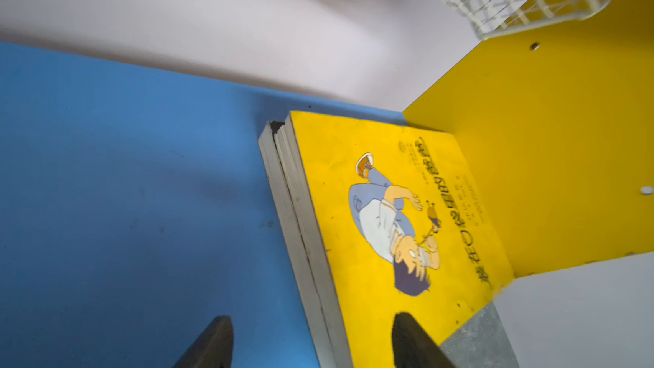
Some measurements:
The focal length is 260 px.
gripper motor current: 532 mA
the move, not forward, that aims the claw at the blue board at <95, 195>? Use centimeters. Roughly is fine.
Answer: Left 10 cm / up 3 cm.
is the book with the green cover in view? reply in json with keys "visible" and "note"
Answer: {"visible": false, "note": "there's a book with a cartoon person on it, but its cover is yellow, not green"}
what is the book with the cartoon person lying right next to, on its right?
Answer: an upright yellow panel
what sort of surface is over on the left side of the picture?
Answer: it's a flat, plain blue surface.
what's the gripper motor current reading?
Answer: 532 mA
